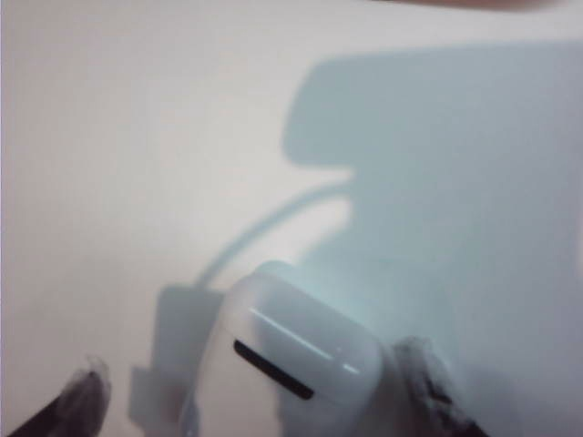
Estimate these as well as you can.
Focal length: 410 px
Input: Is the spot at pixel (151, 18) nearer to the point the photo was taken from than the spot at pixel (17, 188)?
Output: Yes.
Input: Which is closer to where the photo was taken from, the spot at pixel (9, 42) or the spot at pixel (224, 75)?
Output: The closer one is the spot at pixel (224, 75).
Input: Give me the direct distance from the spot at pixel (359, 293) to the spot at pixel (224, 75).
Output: It's about 6.9 centimeters.
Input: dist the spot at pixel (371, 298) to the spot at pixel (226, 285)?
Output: About 4.1 centimeters, straight-line.
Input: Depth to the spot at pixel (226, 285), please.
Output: 11.7 centimeters or so.
